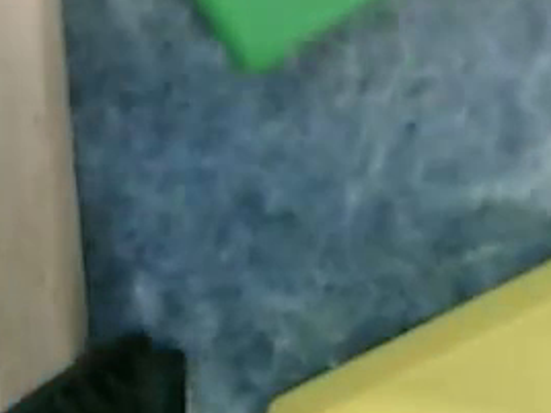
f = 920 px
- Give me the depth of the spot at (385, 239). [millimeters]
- 109 millimeters
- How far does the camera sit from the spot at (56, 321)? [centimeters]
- 10.6 centimeters
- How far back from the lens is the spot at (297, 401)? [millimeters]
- 112 millimeters
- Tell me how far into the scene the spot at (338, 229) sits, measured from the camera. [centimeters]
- 10.9 centimeters
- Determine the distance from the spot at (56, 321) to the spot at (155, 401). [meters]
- 0.015 meters
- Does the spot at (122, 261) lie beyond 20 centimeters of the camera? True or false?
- False
